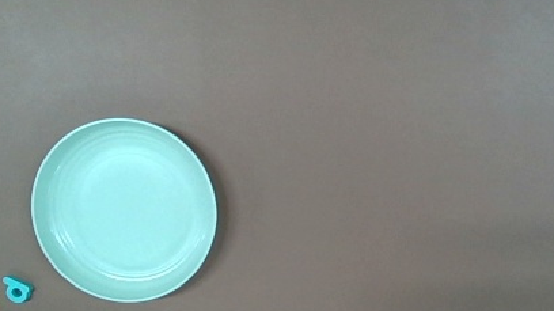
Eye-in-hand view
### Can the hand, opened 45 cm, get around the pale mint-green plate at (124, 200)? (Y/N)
Y

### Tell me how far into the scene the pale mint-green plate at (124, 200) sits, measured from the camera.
Roughly 57 cm.

